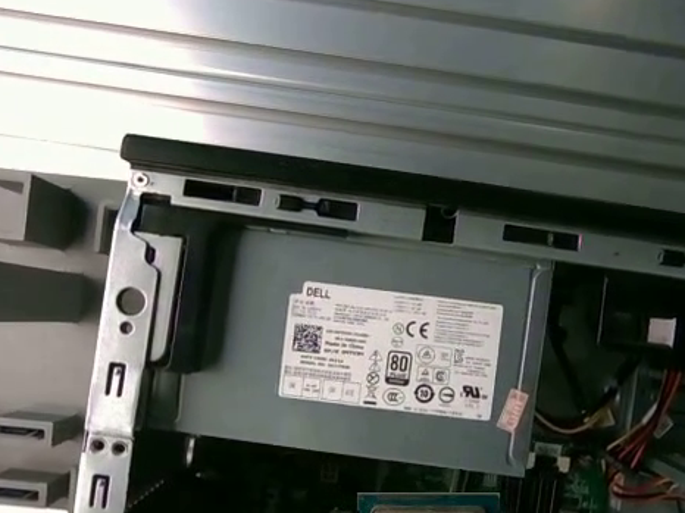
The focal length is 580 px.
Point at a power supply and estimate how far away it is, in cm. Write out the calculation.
Pixel: (363, 341)
Opposite edges: (196, 323), (538, 370)
Span in pixels = sqrt((538 - 196)**2 + (370 - 323)**2) = 345 px
Actual span ~ 12.4 cm
Distance = focal length * actual span / span in pixels = 580 * 12.4 / 345 = 20.8 cm
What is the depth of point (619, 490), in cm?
34.3
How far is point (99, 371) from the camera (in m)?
0.194
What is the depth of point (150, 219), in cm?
19.8
